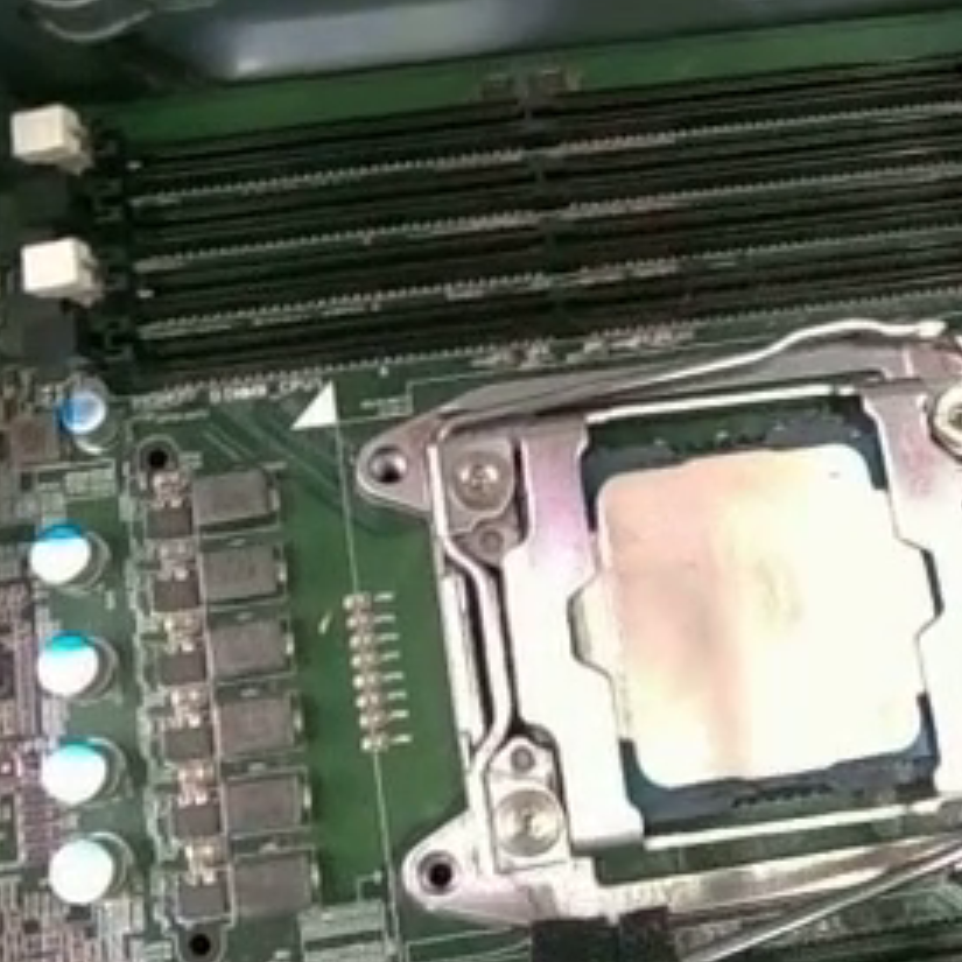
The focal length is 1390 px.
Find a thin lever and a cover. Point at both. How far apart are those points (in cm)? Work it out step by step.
Thin lever: at (907, 879), depth ≈ 18.4 cm
Cover: at (501, 603), depth ≈ 18.9 cm
Gap in the image plane ≈ 6.5 cm
Depth gap = 18.9 − 18.4 = 0.5 cm
Straight-line distance = √(gap in the image plane² + depth gap²) = √(6.5² + 0.5²) = 6.5 cm
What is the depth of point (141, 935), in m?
0.181
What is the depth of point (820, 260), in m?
0.205
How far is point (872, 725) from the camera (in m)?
0.184
